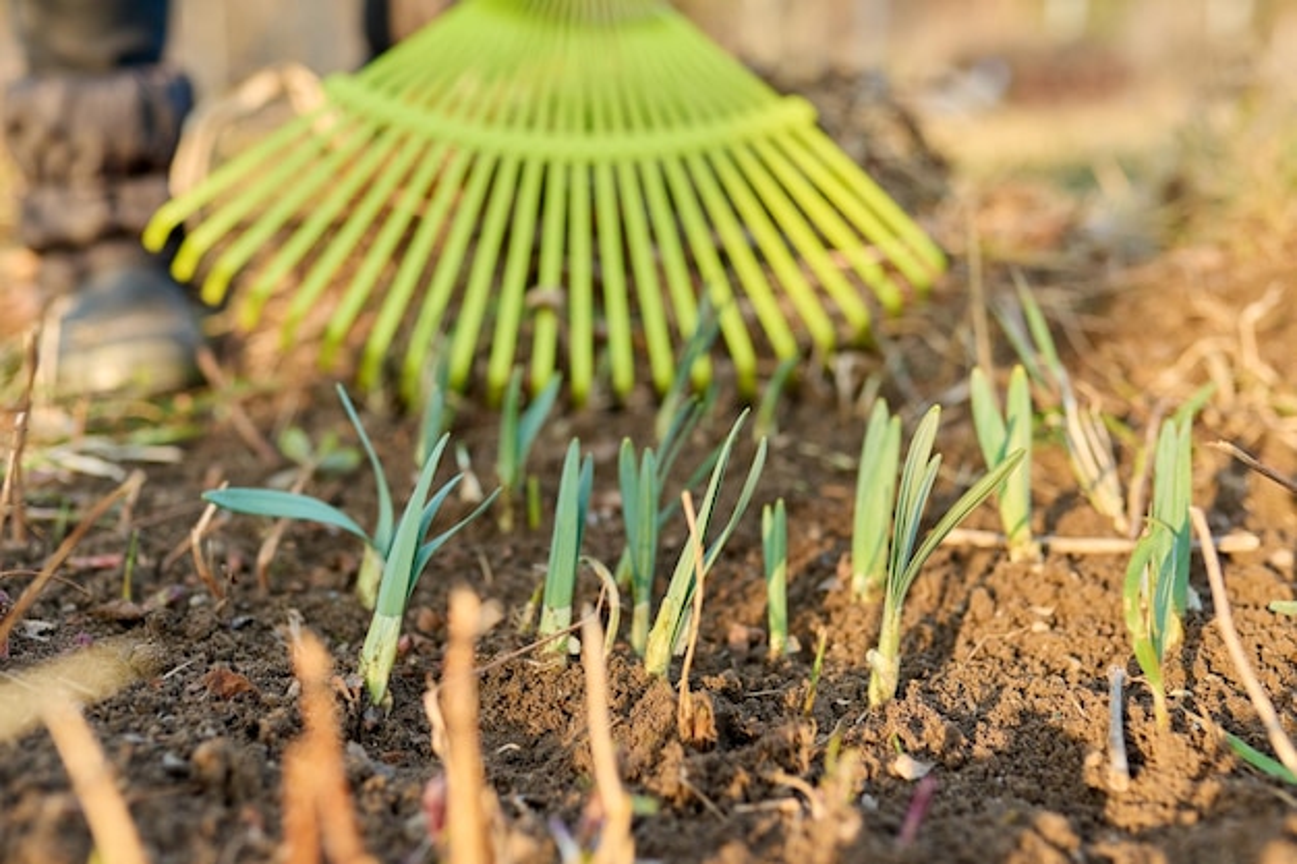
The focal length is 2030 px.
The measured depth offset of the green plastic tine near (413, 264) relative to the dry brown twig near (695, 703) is 40 centimeters.
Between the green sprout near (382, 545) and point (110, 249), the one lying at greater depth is point (110, 249).
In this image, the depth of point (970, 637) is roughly 83 centimeters.
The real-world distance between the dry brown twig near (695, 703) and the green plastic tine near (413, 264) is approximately 47 centimeters.
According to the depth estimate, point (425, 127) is 117 centimeters from the camera.
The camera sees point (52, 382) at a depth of 114 centimeters.
